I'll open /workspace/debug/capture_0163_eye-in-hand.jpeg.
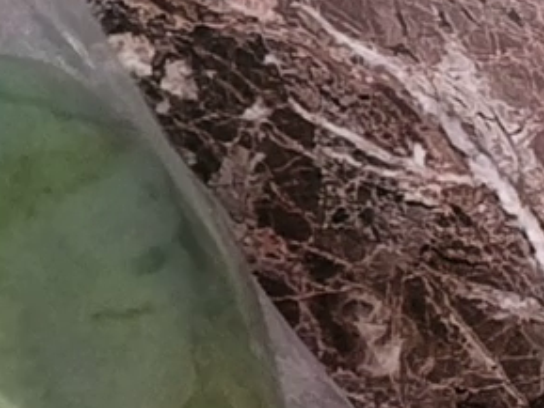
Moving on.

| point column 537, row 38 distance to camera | 0.157m |
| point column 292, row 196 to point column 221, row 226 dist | 0.018m |
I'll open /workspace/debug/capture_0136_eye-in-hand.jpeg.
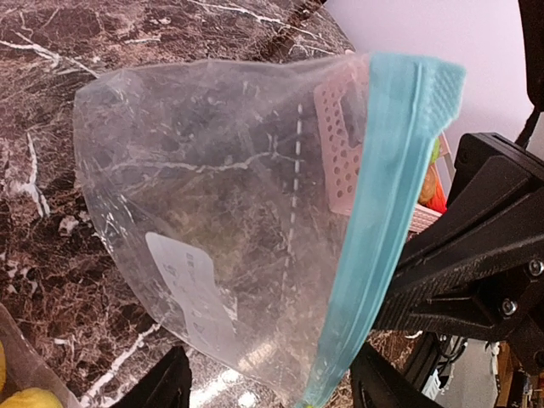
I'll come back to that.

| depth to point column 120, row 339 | 0.172m |
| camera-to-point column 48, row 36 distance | 0.196m |
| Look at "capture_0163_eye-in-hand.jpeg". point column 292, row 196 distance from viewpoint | 0.147m |
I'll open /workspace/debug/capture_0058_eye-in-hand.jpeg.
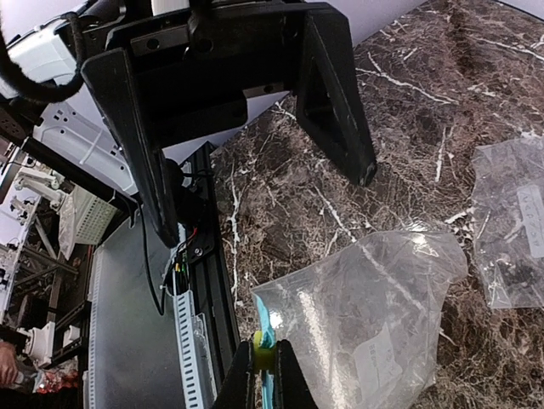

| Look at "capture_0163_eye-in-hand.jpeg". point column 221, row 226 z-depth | 0.145m |
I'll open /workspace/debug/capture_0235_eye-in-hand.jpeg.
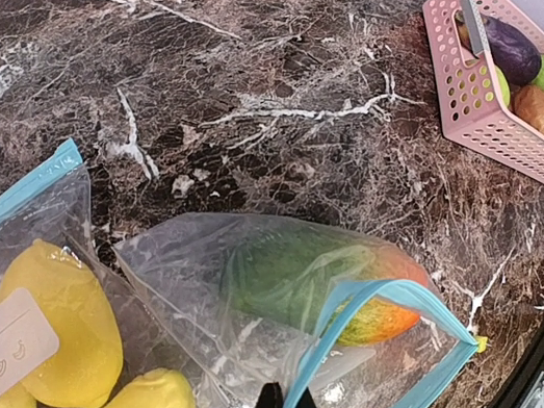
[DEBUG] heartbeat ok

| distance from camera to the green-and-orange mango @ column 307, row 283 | 0.169m |
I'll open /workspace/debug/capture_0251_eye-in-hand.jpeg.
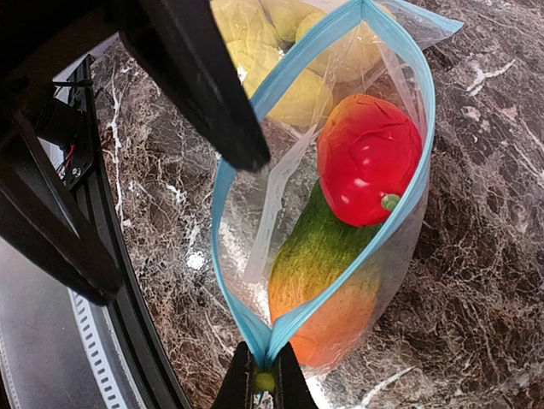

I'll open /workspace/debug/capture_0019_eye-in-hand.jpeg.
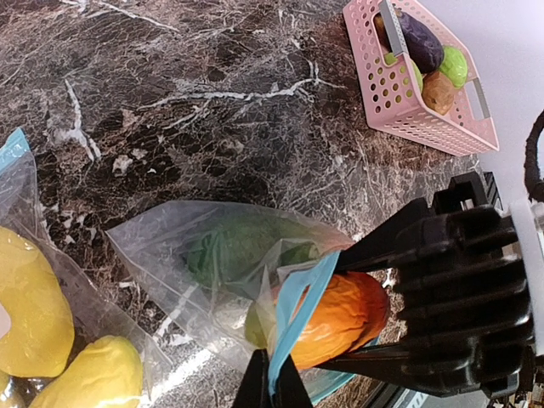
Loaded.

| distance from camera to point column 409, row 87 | 0.254m |
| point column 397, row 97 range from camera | 0.273m |
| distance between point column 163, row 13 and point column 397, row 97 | 0.246m |
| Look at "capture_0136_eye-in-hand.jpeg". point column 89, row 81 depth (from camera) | 0.213m |
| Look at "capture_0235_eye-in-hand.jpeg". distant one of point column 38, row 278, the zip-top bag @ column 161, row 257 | the zip-top bag @ column 161, row 257 |
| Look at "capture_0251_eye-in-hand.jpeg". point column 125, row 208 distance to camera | 0.292m |
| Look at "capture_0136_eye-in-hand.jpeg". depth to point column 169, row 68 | 0.264m |
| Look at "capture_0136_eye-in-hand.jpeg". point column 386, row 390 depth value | 0.062m |
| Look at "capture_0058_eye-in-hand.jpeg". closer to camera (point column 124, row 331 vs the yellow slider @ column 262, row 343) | the yellow slider @ column 262, row 343 |
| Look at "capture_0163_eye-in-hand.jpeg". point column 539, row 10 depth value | 0.158m |
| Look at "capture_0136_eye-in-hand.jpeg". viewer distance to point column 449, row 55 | 0.486m |
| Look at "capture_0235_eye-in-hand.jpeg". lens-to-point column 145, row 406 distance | 0.148m |
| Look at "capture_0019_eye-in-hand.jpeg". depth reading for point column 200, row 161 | 0.215m |
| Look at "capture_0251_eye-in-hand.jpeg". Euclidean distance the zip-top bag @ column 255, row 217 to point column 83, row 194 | 0.257m |
